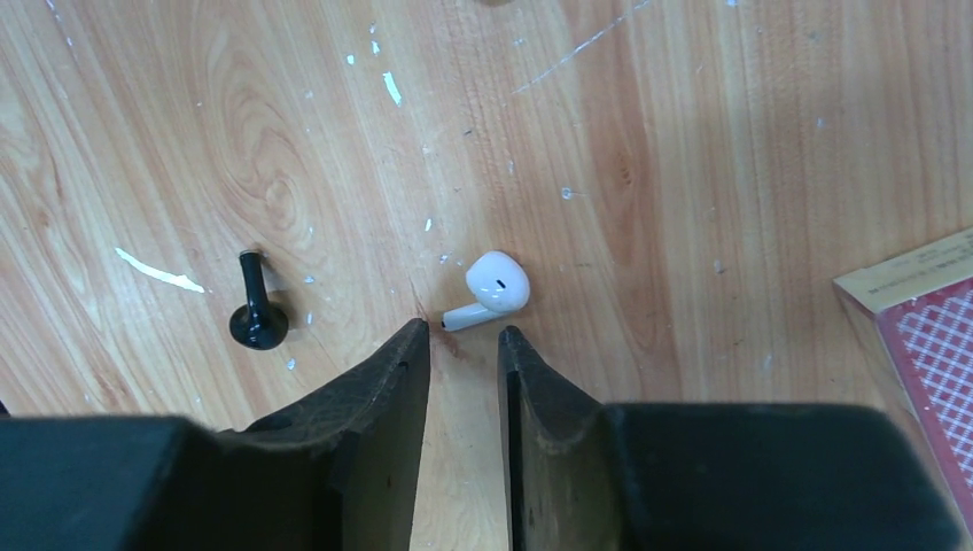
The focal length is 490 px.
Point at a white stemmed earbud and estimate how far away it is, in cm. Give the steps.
Pixel: (498, 284)
Opposite edges: (472, 265), (491, 319)
Apparent size = sqrt((491 - 472)^2 + (319 - 265)^2) = 57 px
Actual size ≈ 1.7 cm
Depth = focal length * actual size / apparent size = 490 * 1.7 / 57 = 14.6 cm
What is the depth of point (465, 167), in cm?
13.5
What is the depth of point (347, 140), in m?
0.14
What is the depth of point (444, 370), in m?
0.16
